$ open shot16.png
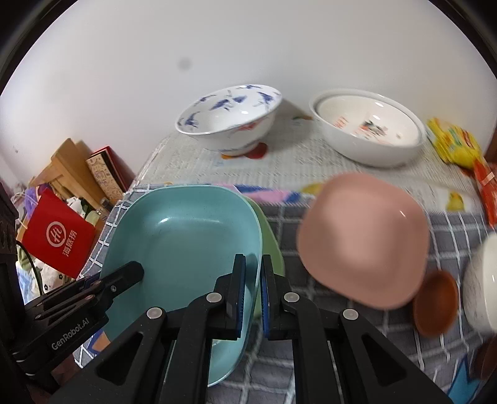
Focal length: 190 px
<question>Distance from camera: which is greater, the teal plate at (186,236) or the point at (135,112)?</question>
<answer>That's the point at (135,112).</answer>
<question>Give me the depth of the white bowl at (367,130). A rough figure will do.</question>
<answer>Looks like 28 centimetres.</answer>
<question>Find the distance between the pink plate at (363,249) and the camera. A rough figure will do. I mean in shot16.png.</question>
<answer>Roughly 18 centimetres.</answer>
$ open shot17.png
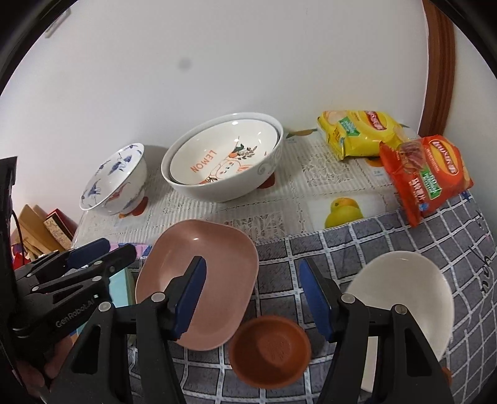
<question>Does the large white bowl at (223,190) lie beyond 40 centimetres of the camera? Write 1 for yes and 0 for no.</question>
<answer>0</answer>
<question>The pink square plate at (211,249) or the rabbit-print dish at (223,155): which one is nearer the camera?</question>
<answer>The pink square plate is nearer.</answer>
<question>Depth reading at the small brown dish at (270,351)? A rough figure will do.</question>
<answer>Looks like 15 centimetres.</answer>
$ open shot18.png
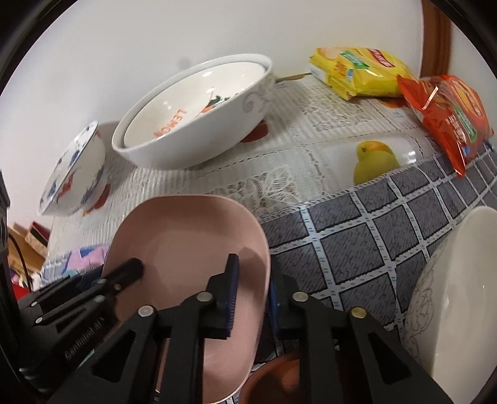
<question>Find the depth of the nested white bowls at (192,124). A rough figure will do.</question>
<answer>The camera is 12 centimetres from the nested white bowls at (192,124).</answer>
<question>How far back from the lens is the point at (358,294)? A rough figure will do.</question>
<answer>Its depth is about 10 centimetres.</answer>
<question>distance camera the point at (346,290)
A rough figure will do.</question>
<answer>Roughly 10 centimetres.</answer>
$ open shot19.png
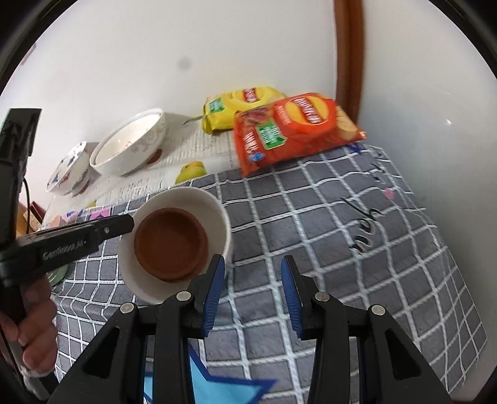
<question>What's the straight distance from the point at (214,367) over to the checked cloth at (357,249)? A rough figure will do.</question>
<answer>~18 centimetres</answer>
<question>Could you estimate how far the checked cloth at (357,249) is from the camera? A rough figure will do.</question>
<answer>Approximately 17 centimetres.</answer>
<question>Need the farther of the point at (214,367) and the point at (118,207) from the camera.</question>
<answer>The more distant is the point at (118,207).</answer>
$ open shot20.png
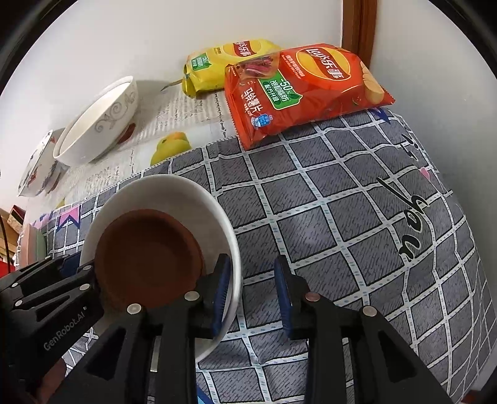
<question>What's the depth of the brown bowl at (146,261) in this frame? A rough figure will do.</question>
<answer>About 11 centimetres from the camera.</answer>
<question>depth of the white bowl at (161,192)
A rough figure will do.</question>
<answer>Somewhere near 12 centimetres.</answer>
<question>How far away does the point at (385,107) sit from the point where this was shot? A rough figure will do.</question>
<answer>Estimated at 19 centimetres.</answer>
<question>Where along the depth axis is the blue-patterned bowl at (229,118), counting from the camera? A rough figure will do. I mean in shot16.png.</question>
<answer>Around 35 centimetres.</answer>
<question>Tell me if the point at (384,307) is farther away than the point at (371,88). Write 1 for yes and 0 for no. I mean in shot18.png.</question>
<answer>0</answer>
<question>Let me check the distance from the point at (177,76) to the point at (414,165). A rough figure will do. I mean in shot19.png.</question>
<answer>I get 55 centimetres.</answer>
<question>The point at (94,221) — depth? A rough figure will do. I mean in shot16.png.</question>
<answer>63 centimetres from the camera.</answer>
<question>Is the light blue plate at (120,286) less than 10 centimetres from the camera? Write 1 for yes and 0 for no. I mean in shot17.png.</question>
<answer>0</answer>
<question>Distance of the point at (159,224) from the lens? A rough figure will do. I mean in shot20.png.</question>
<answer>11 centimetres, roughly.</answer>
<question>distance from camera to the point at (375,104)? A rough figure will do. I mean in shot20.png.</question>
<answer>Its depth is about 17 centimetres.</answer>
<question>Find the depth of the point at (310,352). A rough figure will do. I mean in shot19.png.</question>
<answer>It's roughly 13 centimetres from the lens.</answer>
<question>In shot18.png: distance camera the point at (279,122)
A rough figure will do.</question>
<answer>The point at (279,122) sits about 20 centimetres away.</answer>
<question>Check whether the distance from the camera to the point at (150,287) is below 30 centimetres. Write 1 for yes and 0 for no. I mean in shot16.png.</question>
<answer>1</answer>
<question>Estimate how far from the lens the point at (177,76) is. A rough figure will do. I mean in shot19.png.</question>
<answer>34 centimetres, roughly.</answer>
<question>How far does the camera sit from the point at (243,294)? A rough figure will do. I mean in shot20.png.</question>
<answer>The camera is 13 centimetres from the point at (243,294).</answer>
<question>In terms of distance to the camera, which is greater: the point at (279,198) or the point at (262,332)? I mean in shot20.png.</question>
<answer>The point at (279,198) is farther.</answer>
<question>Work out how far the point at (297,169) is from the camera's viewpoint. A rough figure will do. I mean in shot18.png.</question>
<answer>I'd estimate 15 centimetres.</answer>
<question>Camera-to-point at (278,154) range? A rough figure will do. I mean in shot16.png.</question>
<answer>Estimated at 30 centimetres.</answer>
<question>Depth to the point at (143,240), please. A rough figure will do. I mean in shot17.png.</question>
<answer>Close to 28 centimetres.</answer>
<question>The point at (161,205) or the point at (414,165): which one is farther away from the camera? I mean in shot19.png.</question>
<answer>Probably the point at (414,165).</answer>
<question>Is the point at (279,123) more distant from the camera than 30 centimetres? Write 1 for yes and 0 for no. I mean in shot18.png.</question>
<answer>0</answer>
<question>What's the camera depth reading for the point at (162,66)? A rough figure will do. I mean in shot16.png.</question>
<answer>The camera is 30 centimetres from the point at (162,66).</answer>
